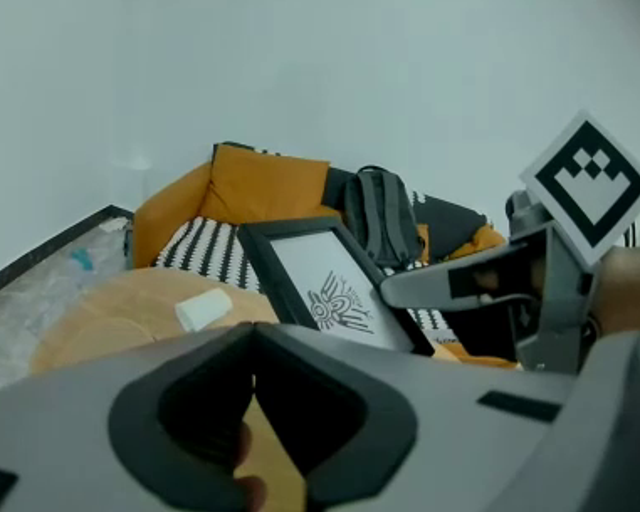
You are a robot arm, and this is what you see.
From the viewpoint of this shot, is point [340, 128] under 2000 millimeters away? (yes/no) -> Yes.
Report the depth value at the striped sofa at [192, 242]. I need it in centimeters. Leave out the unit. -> 83.8
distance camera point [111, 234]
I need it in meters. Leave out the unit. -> 1.170
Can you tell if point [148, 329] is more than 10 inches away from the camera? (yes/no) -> Yes.
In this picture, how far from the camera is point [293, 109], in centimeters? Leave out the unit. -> 106.8
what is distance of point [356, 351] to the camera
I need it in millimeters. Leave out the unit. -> 93
